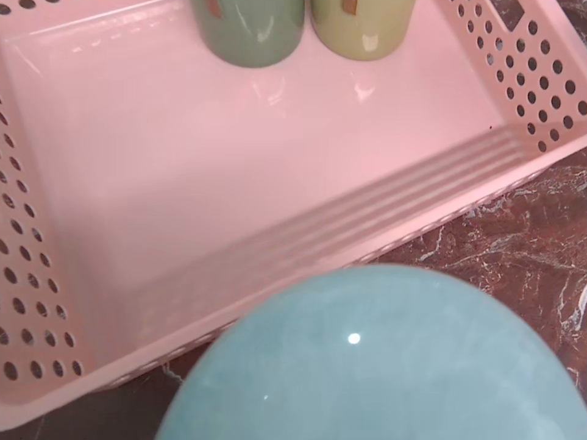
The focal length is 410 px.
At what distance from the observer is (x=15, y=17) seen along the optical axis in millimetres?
317

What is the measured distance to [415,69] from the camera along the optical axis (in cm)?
31.2

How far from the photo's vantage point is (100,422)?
255mm

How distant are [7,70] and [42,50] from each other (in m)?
0.024

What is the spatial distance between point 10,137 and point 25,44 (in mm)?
79

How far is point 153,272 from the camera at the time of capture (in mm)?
277

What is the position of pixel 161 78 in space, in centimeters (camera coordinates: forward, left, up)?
(31.6, 8.8, 9.3)

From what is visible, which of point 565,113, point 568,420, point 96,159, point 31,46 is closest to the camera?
point 568,420

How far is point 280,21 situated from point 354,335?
0.256 m

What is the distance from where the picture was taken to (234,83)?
1.029 feet

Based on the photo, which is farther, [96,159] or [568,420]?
[96,159]

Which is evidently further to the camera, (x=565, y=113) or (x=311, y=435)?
(x=565, y=113)

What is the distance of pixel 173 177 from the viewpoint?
0.295 meters

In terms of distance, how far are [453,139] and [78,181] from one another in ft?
0.837

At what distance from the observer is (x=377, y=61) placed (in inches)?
12.42

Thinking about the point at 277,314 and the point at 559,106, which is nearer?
the point at 277,314

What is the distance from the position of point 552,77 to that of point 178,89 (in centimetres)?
25.4

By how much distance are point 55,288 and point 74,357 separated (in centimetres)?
3.9

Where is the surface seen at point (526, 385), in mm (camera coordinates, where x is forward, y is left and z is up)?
(63, -40, -27)

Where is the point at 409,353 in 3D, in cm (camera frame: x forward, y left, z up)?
(6.7, -2.0, -2.2)

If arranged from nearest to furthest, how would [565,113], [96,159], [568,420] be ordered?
1. [568,420]
2. [565,113]
3. [96,159]

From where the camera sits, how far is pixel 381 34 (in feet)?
0.958

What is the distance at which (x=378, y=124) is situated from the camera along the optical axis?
0.984ft
